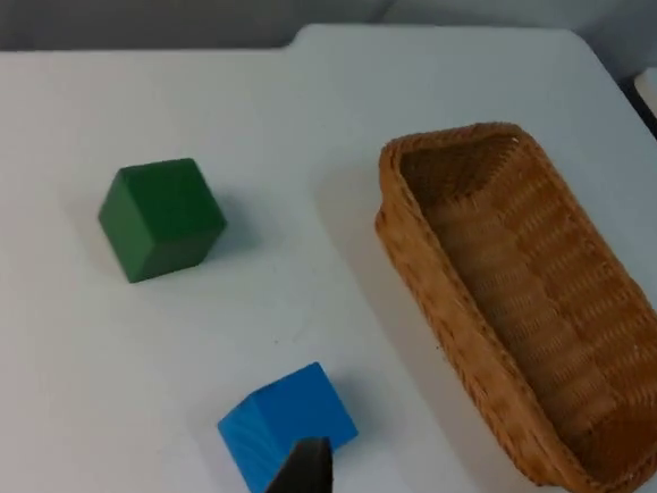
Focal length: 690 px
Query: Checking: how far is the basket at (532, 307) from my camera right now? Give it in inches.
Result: 23.7 inches
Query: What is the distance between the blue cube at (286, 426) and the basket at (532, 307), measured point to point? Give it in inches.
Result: 12.0 inches
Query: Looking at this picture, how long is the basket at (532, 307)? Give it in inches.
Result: 11.7 inches
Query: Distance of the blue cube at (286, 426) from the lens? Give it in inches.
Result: 14.6 inches
